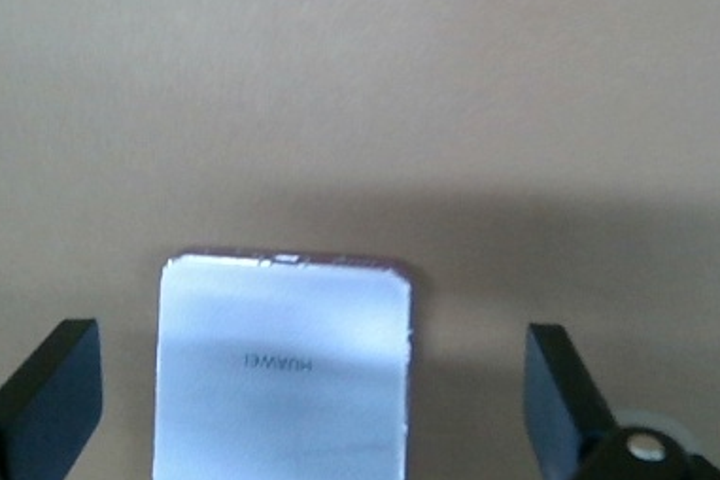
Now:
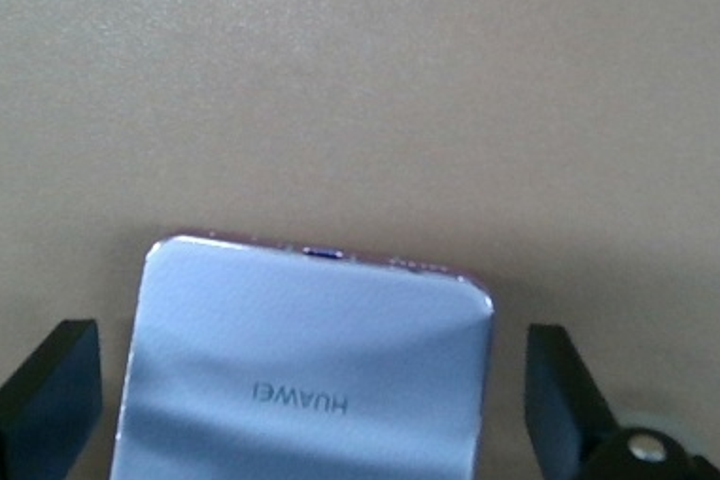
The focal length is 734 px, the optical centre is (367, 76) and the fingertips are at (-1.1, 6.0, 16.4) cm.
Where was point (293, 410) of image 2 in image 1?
[274, 371]
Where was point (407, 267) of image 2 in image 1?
[346, 263]
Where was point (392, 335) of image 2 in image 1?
[337, 315]
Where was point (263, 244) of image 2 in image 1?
[243, 255]
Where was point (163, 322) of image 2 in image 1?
[179, 314]
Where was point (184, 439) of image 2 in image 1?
[202, 396]
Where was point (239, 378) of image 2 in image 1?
[235, 351]
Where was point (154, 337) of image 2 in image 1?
[174, 324]
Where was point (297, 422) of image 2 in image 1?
[277, 380]
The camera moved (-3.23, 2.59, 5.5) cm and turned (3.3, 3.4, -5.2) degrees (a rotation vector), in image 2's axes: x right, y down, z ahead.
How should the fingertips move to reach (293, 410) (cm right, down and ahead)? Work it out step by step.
Same point in image 1: (274, 371)
Lens distortion: small
With the camera's turn undone = (274, 371) rotated by (-3.3, -3.4, 5.2) degrees = (197, 413)
Parallax in x = 197 - 293 = -96 px
Pixels from centre = 197 - 367 = -170 px
Depth = (focal length * move right - pixels from centre * move ahead) / parallax = (734 * (-3.23) - (-170) * 5.5) / (-96) = (-2370.82 - (-935)) / (-96) = -1435.82 / (-96) = 15.0 cm
Right of the camera = (x - centre x) * depth / focal length = (293 - 367) * 15.0 / 734 = -1.5 cm
Down from the camera = (y - centre y) * depth / focal length = (410 - 76) * 15.0 / 734 = 6.8 cm
From the fingertips = (right, down, depth) - fingertips = (-1.5, 6.8, 15.0) - (-1.1, 6.0, 16.4) = (-0.4, 0.8, -1.4) cm
Between the fingers? yes
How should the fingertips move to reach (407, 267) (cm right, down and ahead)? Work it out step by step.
Same point in image 1: (346, 263)
Lens distortion: small
With the camera's turn undone = (346, 263) rotated by (-3.3, -3.4, 5.2) degrees = (282, 305)
Parallax in x = 282 - 407 = -125 px
Pixels from centre = 282 - 367 = -85 px
Depth = (focal length * move right - pixels from centre * move ahead) / parallax = (734 * (-3.23) - (-85) * 5.5) / (-125) = (-2370.82 - (-467.5)) / (-125) = -1903.32 / (-125) = 15.2 cm
Right of the camera = (x - centre x) * depth / focal length = (407 - 367) * 15.2 / 734 = 0.8 cm
Down from the camera = (y - centre y) * depth / focal length = (267 - 76) * 15.2 / 734 = 4.0 cm
From the fingertips = (right, down, depth) - fingertips = (0.8, 4.0, 15.2) - (-1.1, 6.0, 16.4) = (1.9, -2.0, -1.2) cm
Between the fingers? no
